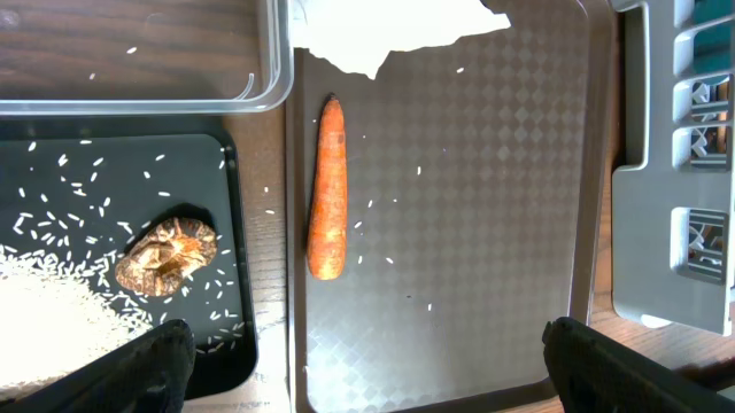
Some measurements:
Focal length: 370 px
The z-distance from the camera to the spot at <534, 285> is 369 millimeters.
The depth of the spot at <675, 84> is 323 millimeters.
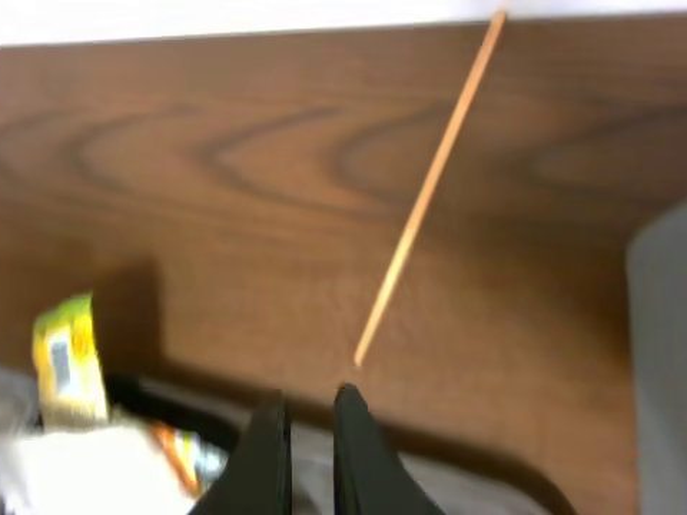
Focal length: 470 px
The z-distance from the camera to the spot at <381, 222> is 277 millimeters.
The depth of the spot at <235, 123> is 315 millimeters.
